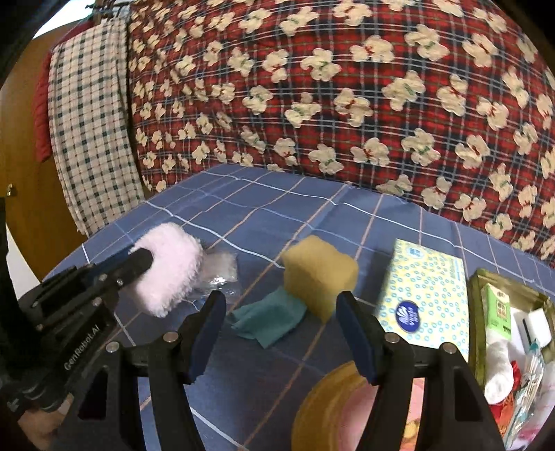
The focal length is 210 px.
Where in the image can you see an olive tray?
(480, 312)

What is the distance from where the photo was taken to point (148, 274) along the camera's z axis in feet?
0.455

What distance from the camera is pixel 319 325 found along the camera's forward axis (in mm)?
192

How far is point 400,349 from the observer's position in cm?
6.5

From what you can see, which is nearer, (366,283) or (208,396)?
(208,396)

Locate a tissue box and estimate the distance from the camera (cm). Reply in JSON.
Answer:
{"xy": [427, 295], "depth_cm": 14.6}

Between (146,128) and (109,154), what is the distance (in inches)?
7.74

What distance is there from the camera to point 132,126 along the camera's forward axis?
63.8 centimetres

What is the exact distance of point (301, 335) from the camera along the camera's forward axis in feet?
0.605

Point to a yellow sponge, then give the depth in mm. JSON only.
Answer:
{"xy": [319, 274], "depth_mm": 176}

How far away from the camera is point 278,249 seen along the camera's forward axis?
0.276 metres

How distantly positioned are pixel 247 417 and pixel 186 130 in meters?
0.746

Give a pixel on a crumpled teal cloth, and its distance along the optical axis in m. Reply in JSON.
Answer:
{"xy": [270, 321], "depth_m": 0.183}

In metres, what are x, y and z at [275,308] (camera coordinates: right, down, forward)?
(-0.004, 0.063, 0.185)

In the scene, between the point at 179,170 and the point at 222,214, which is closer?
the point at 222,214

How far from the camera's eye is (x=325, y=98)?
32.9 centimetres

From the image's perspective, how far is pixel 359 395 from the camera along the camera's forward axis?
9.5cm

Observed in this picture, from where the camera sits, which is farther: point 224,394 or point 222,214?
point 222,214

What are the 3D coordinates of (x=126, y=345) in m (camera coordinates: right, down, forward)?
(-0.161, 0.112, 0.160)

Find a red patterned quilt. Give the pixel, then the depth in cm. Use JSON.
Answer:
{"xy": [346, 104], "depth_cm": 31.8}

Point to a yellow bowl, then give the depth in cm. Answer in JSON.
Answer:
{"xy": [326, 399], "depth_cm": 10.1}

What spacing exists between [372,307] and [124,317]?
0.279 metres

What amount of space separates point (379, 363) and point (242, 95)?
1.707 feet
